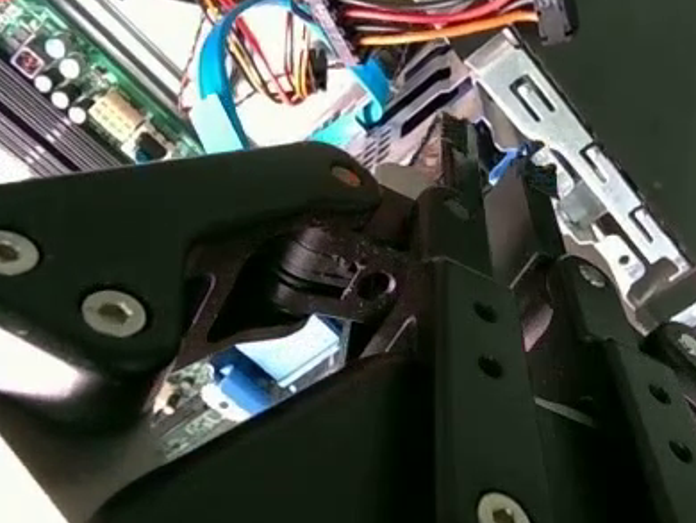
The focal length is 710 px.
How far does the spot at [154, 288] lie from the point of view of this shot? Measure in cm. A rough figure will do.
8 cm.
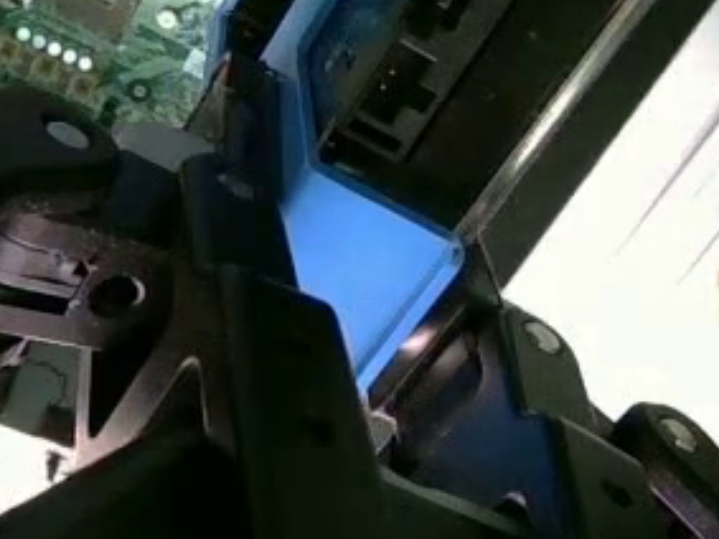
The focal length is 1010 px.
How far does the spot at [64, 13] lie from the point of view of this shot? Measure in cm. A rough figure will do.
43 cm.
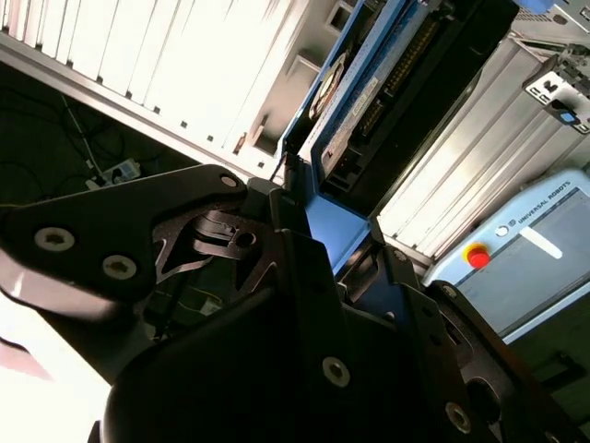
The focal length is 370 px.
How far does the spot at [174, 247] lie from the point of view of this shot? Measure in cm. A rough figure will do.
10 cm.
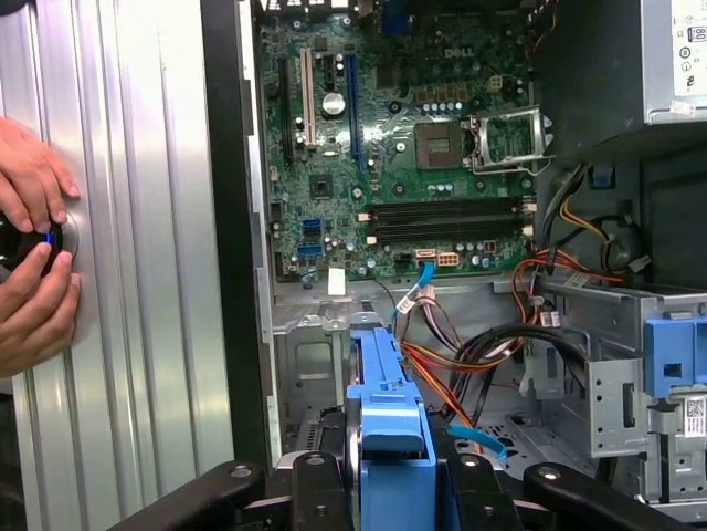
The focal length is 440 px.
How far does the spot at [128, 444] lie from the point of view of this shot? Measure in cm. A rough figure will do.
43 cm.
